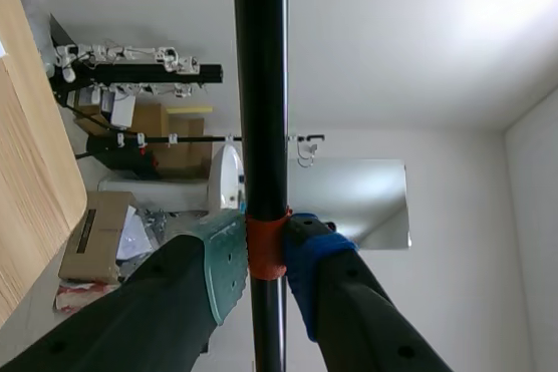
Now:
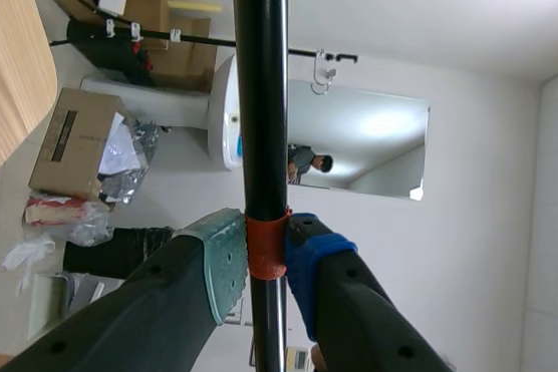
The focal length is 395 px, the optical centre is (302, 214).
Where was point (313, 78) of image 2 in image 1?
[298, 154]
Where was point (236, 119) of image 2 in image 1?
[233, 198]
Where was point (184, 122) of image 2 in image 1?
[187, 207]
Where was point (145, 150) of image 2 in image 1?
[155, 235]
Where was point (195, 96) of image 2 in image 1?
[195, 183]
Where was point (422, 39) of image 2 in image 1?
[386, 109]
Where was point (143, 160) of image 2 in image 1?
[154, 244]
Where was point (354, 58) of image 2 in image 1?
[322, 137]
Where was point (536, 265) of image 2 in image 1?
[531, 296]
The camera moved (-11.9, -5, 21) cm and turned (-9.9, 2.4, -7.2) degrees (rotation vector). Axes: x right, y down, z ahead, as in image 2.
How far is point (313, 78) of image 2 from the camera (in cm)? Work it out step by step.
Same point in image 1: (298, 154)
Lens distortion: small
With the camera's turn undone = (298, 154) rotated by (9.9, -2.4, 7.2) degrees = (293, 81)
Disparity in x = 293 - 313 = -20 px
Pixels from centre = 293 - 302 = -9 px
Depth = (focal length · move right - pixels from centre · move ahead) / disparity = (395 · (-11.9) - (-9) · 21) / (-20) = (-4700.5 - (-189)) / (-20) = -4511.5 / (-20) = 225.6 cm
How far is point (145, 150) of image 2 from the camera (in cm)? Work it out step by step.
Same point in image 1: (155, 235)
Lens distortion: small
With the camera's turn undone = (155, 235) rotated by (9.9, -2.4, 7.2) degrees = (137, 146)
Disparity in x = 137 - 145 = -8 px, too small to triangulate
Estimated depth ≈ 188.9 cm
